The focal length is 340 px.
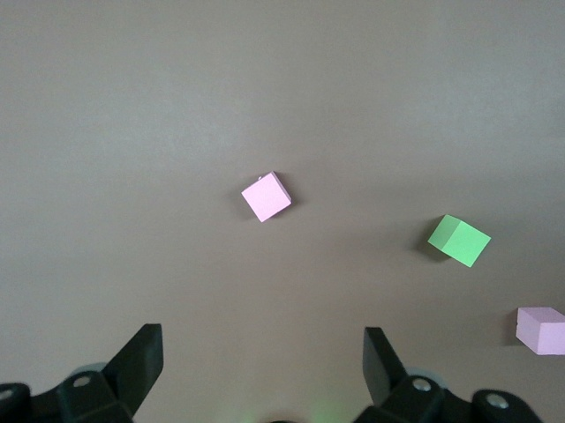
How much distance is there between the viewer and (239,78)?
0.585 m

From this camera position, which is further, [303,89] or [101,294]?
[101,294]

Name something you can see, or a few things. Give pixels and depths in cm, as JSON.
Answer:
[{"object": "pink block", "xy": [267, 196], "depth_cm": 55.9}]

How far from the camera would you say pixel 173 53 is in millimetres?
579

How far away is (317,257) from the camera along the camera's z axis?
2.103 ft

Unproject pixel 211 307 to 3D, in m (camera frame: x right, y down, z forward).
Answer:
(-0.143, 0.178, 0.663)

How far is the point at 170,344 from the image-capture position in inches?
26.72

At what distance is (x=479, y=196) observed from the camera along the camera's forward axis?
0.614 m

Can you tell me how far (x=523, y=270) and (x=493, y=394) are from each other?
0.668m

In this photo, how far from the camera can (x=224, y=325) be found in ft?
2.195

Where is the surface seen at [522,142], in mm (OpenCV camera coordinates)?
(416, -128, 596)

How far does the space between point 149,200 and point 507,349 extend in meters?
0.746

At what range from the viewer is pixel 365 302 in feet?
2.149

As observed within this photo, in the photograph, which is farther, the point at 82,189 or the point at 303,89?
the point at 82,189

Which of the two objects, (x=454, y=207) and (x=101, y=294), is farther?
(x=101, y=294)

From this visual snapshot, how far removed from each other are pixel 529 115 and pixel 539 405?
57.5 centimetres

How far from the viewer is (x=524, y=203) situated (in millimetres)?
614

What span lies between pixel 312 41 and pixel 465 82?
269mm
